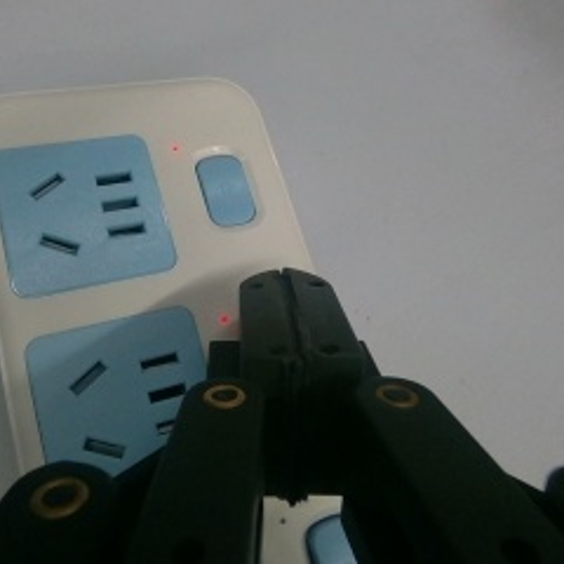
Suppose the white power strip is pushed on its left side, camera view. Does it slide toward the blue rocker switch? yes
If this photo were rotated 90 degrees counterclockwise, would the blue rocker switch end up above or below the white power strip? above
